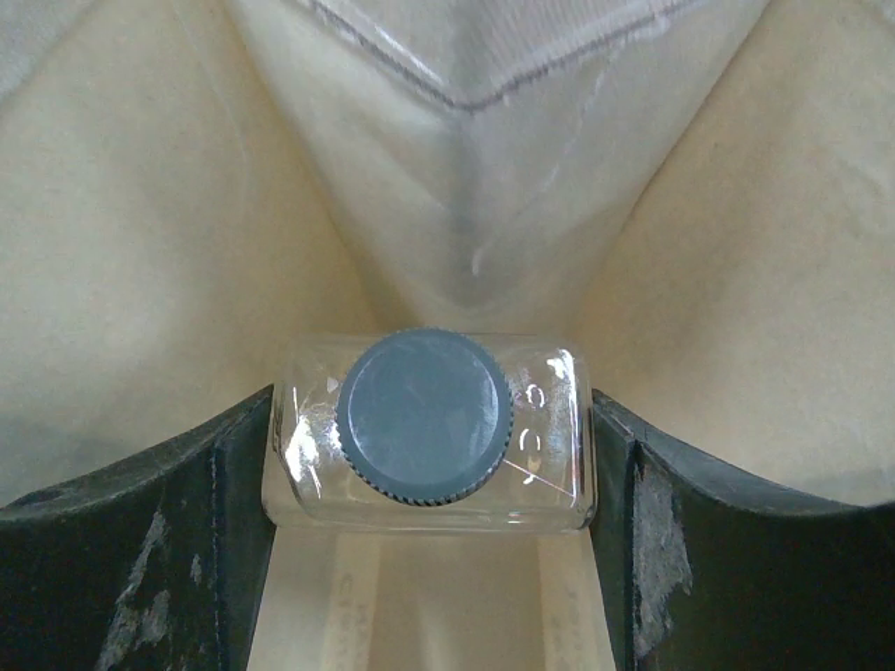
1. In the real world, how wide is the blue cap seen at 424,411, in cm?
Edge to edge, the blue cap seen at 424,411 spans 3.5 cm.
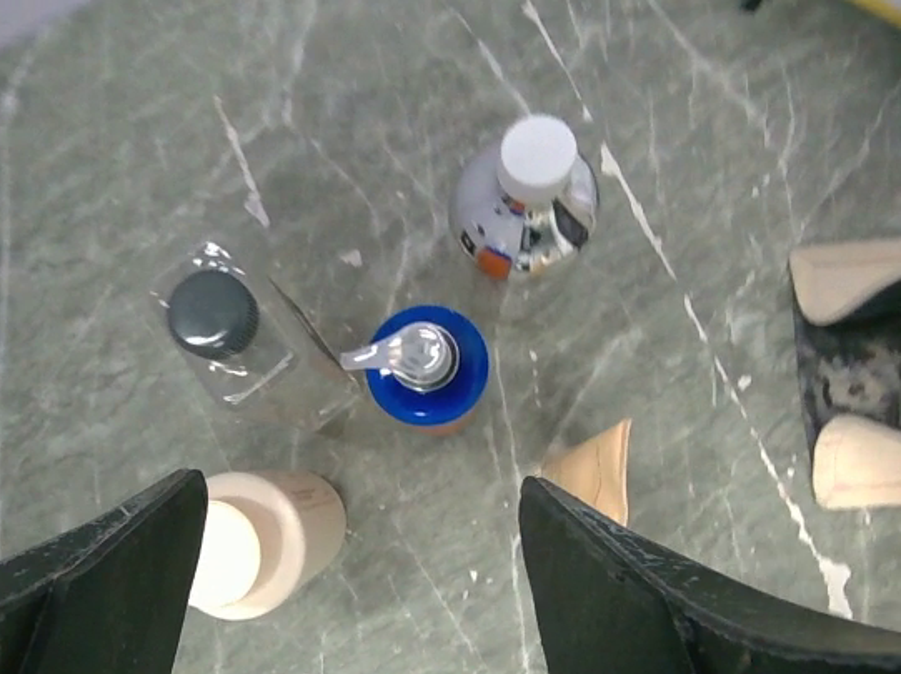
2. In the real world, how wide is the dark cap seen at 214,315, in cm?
Edge to edge, the dark cap seen at 214,315 spans 3.7 cm.
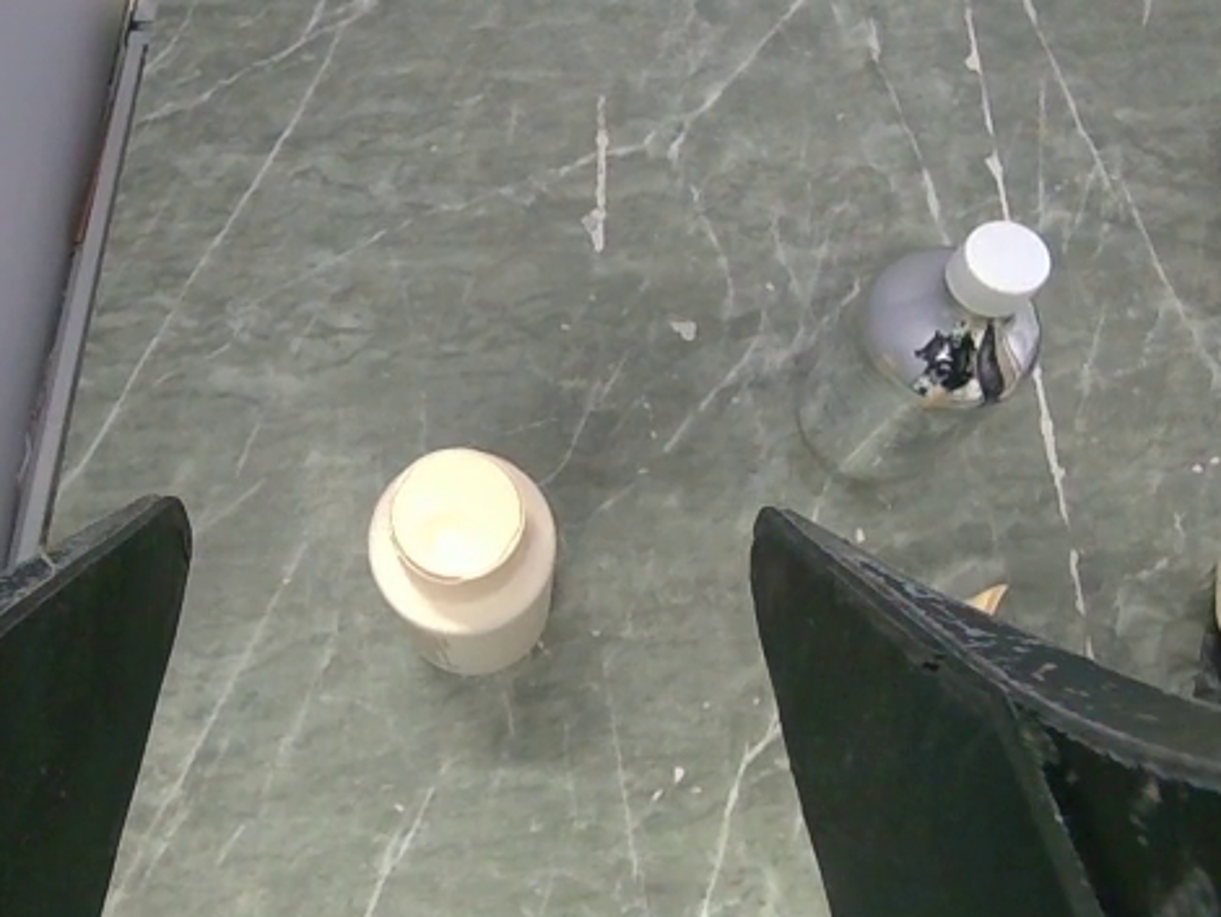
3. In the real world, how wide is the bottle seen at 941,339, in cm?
Edge to edge, the bottle seen at 941,339 spans 6.8 cm.
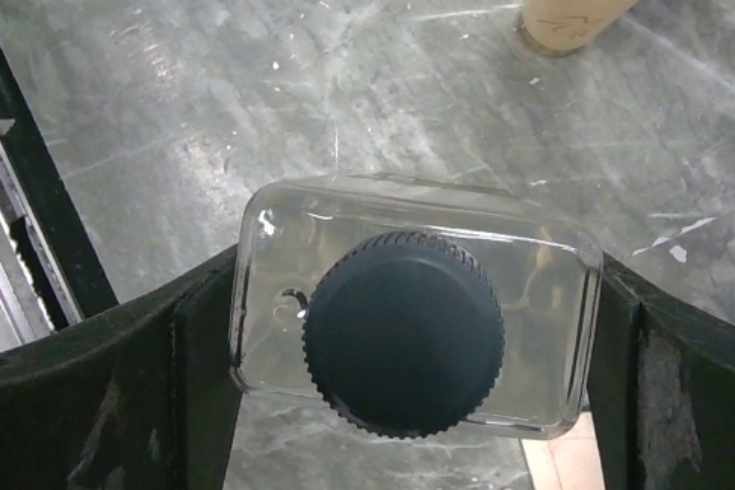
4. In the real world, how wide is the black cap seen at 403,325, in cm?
Edge to edge, the black cap seen at 403,325 spans 3.0 cm.
